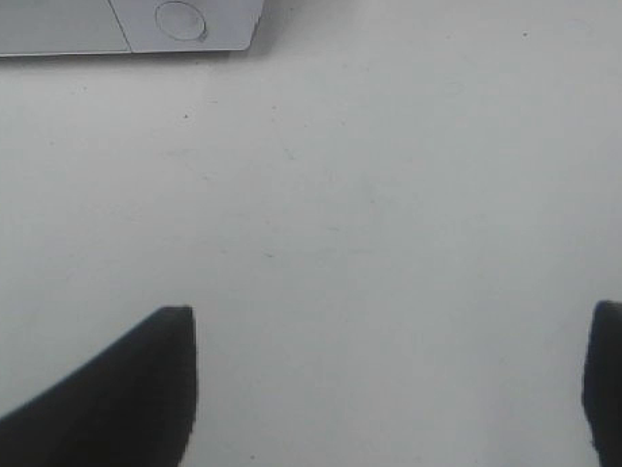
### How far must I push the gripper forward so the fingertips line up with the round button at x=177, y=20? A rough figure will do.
16 in

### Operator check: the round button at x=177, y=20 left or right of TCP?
Left

